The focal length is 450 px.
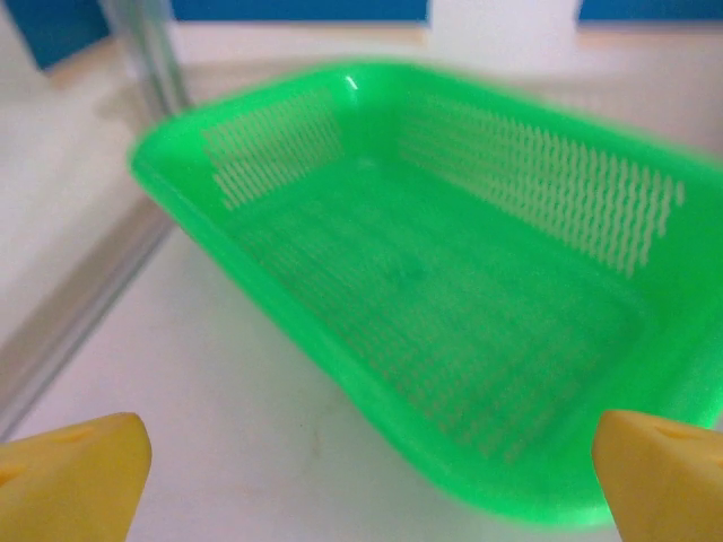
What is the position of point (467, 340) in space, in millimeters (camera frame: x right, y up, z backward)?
(69, -46, -290)

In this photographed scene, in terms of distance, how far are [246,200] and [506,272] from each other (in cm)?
23.1

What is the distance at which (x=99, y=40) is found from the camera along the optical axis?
391mm

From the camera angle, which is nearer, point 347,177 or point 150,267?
point 150,267

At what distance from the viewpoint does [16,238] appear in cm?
33.2

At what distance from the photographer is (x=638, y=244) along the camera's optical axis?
11.88 inches

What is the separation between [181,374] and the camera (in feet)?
0.938

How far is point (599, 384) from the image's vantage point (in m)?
0.261

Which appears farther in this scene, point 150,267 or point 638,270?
point 150,267

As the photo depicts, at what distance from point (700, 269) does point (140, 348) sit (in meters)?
0.360

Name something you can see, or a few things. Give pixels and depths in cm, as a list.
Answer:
- green perforated plastic basket [452,282]: 32.8 cm

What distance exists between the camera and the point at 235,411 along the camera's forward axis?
10.43 inches

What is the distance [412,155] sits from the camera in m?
0.425

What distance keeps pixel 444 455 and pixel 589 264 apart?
241 millimetres

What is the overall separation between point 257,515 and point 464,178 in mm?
302

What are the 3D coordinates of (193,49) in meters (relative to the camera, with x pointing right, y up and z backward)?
(-0.172, 0.226, -0.450)

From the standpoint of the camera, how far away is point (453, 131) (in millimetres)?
383

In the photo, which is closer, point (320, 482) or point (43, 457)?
point (43, 457)
